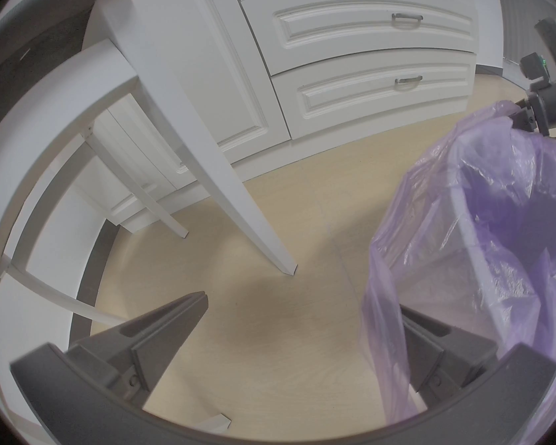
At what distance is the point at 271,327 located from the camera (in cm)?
28.6

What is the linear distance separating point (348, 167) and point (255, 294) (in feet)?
1.29

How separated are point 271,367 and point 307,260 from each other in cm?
20.8

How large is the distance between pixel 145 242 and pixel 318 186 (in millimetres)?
662

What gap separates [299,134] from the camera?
443mm

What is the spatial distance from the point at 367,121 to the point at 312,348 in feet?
1.94

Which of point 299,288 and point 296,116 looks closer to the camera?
point 299,288

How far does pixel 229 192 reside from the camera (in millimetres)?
156

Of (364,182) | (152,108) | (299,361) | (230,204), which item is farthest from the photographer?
(364,182)

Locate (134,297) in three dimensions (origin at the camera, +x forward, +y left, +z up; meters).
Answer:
(0.432, 0.459, -0.247)

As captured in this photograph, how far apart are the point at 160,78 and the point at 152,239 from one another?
25.42 inches

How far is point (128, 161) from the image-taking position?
1.309ft

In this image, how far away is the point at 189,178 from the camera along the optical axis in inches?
19.32

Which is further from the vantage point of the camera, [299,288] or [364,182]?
[364,182]

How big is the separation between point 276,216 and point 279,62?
0.37 m

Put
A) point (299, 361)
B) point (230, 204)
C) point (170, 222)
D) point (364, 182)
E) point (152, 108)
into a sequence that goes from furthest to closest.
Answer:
point (170, 222) > point (364, 182) > point (299, 361) > point (230, 204) > point (152, 108)

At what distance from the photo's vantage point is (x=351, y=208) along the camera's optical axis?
369 millimetres

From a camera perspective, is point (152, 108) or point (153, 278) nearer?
point (152, 108)

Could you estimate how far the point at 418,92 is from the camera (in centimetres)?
35.0

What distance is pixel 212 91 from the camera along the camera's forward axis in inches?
12.59

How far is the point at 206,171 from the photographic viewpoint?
0.429 feet

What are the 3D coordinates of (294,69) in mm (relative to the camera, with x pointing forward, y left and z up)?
(306, -35, 350)

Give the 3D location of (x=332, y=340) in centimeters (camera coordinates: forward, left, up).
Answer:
(24.2, -8.7, -19.4)
